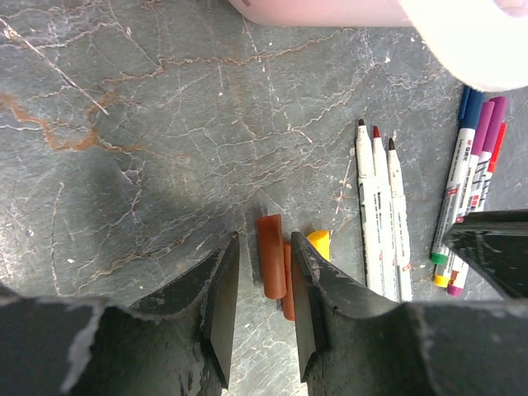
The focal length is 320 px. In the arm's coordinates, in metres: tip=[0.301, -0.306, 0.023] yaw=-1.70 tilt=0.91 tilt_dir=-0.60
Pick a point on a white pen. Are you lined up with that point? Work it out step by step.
White pen: pixel (367, 183)
Going straight down, the gripper lands at: (262, 238)
Gap right in the image ~ 0.069 m
Gap up in the image ~ 0.023 m
Image right, in the arm's axes = (cos(yaw), sin(yaw)) = (cos(-1.70), sin(-1.70)) = (-0.129, -0.992)
Image up, in the arm's axes = (-sin(yaw), cos(yaw)) = (0.992, -0.129)
Move = gap right * image right + gap up * image up = 0.069 * (-0.129, -0.992) + 0.023 * (0.992, -0.129) = (0.014, -0.071) m
Goal = tip + move = (0.301, -0.306) + (0.014, -0.071) = (0.315, -0.377) m
Length of the move = sqrt(0.014**2 + (-0.071)**2) = 0.072 m
Lined up (within 0.02 m)? 0.072 >= 0.02, so no
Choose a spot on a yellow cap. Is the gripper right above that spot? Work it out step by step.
Yellow cap: pixel (319, 238)
Going straight down, the gripper lands at: (262, 238)
Gap right in the image ~ 0.033 m
Gap up in the image ~ -0.005 m
Image right, in the arm's axes = (cos(yaw), sin(yaw)) = (cos(-1.70), sin(-1.70)) = (-0.129, -0.992)
Image up, in the arm's axes = (-sin(yaw), cos(yaw)) = (0.992, -0.129)
Move = gap right * image right + gap up * image up = 0.033 * (-0.129, -0.992) + (-0.005) * (0.992, -0.129) = (-0.009, -0.032) m
Goal = tip + move = (0.301, -0.306) + (-0.009, -0.032) = (0.292, -0.338) m
Length of the move = sqrt((-0.009)**2 + (-0.032)**2) = 0.033 m
Lined up (within 0.02 m)? 0.033 >= 0.02, so no
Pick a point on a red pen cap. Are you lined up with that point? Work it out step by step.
Red pen cap: pixel (503, 125)
Going straight down, the gripper lands at: (262, 238)
Gap right in the image ~ 0.206 m
Gap up in the image ~ 0.062 m
Image right, in the arm's axes = (cos(yaw), sin(yaw)) = (cos(-1.70), sin(-1.70)) = (-0.129, -0.992)
Image up, in the arm's axes = (-sin(yaw), cos(yaw)) = (0.992, -0.129)
Move = gap right * image right + gap up * image up = 0.206 * (-0.129, -0.992) + 0.062 * (0.992, -0.129) = (0.035, -0.212) m
Goal = tip + move = (0.301, -0.306) + (0.035, -0.212) = (0.336, -0.518) m
Length of the move = sqrt(0.035**2 + (-0.212)**2) = 0.215 m
Lined up (within 0.02 m)? 0.215 >= 0.02, so no
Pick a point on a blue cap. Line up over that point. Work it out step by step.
Blue cap: pixel (472, 102)
Going straight down, the gripper lands at: (262, 238)
Gap right in the image ~ 0.169 m
Gap up in the image ~ 0.076 m
Image right, in the arm's axes = (cos(yaw), sin(yaw)) = (cos(-1.70), sin(-1.70)) = (-0.129, -0.992)
Image up, in the arm's axes = (-sin(yaw), cos(yaw)) = (0.992, -0.129)
Move = gap right * image right + gap up * image up = 0.169 * (-0.129, -0.992) + 0.076 * (0.992, -0.129) = (0.054, -0.177) m
Goal = tip + move = (0.301, -0.306) + (0.054, -0.177) = (0.355, -0.483) m
Length of the move = sqrt(0.054**2 + (-0.177)**2) = 0.185 m
Lined up to begin with (within 0.02 m)? 0.185 >= 0.02, so no
